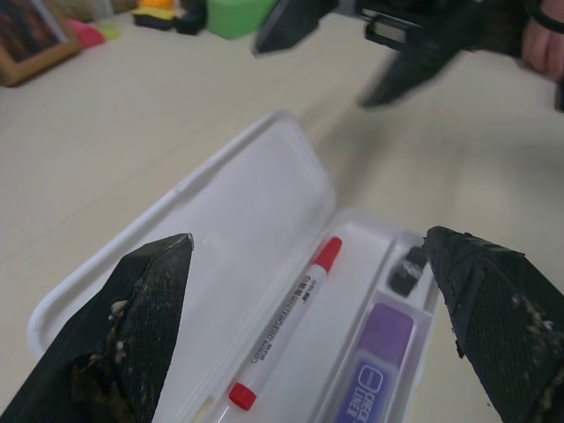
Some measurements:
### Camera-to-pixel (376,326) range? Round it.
9 inches

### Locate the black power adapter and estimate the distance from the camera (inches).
Not visible

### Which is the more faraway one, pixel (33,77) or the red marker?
Pixel (33,77)

